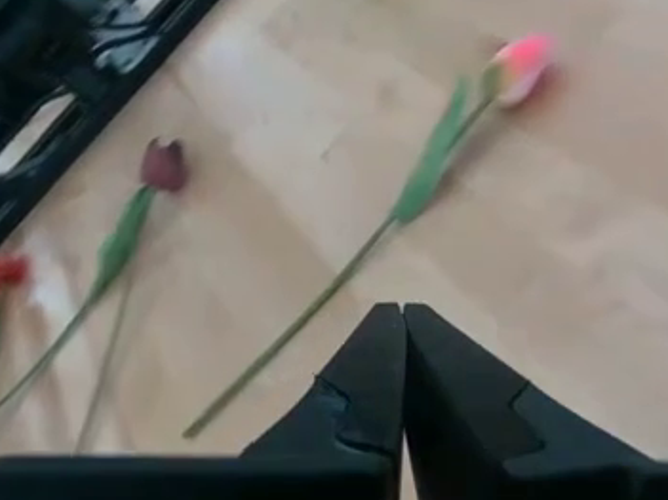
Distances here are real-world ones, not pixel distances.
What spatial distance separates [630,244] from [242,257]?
0.26 m

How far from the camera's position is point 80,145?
26.78 inches

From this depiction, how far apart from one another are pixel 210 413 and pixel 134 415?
75 millimetres

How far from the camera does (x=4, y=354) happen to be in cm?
58.4

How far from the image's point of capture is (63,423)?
19.24 inches

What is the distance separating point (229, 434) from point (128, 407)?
10.6cm

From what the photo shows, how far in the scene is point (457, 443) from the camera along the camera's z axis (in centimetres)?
7.1

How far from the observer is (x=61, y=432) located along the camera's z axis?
484mm

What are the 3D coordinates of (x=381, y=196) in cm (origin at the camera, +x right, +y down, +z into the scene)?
(3.1, -3.5, 40.4)

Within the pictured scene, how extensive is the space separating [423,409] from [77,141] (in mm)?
676

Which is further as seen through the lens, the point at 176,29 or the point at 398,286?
the point at 176,29

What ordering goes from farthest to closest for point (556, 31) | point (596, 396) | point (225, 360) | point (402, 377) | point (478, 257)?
point (225, 360) > point (556, 31) > point (478, 257) > point (596, 396) > point (402, 377)

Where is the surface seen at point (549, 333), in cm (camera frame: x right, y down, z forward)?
(10.6, 4.1, 30.2)

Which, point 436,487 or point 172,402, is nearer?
point 436,487

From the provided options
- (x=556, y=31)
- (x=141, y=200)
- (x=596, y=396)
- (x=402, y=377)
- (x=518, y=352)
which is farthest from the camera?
(x=141, y=200)

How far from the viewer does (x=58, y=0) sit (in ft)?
1.98

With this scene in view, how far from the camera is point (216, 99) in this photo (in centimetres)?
57.3

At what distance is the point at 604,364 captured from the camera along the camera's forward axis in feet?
0.92

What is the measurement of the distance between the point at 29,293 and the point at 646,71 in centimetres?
56.4

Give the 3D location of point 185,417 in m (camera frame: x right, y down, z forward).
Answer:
(-0.099, 0.111, 0.417)

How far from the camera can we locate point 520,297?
319 mm

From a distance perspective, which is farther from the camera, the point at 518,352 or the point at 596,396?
the point at 518,352

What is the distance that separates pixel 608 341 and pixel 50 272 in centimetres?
51.6
